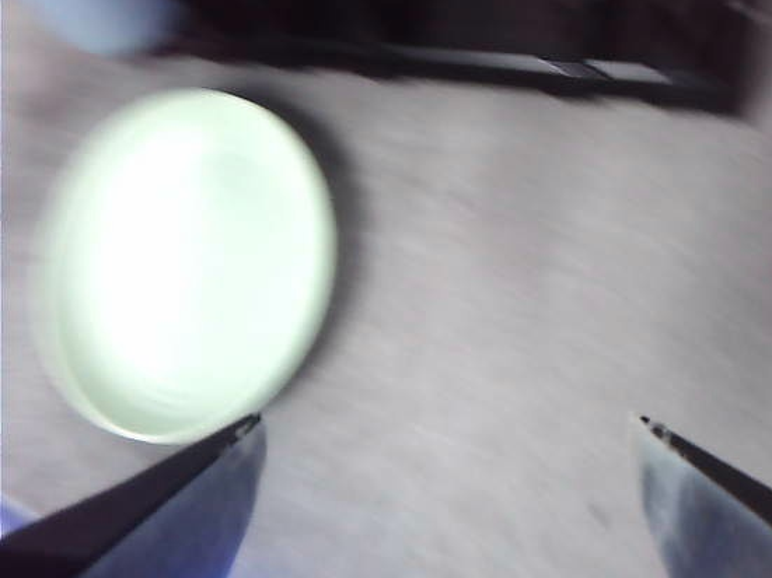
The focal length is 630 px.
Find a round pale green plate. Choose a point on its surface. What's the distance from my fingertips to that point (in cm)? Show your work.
Where the fingertips would meet: pixel (459, 430), depth: about 13.4 cm
Round pale green plate: pixel (185, 275), depth: about 38.5 cm
Forward = object depth - fingertip depth = 38.5 - 13.4 = 25.1 cm
Right of the fingertips: about -16.6 cm
Down from the fingertips: about -4.6 cm
Distance = sqrt(forward^2 + right^2 + down^2) = sqrt(25.1^2 + (-16.6)^2 + (-4.6)^2) = 30.4 cm
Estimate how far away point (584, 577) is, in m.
0.280
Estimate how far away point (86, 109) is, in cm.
43.9
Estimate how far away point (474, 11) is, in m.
0.337
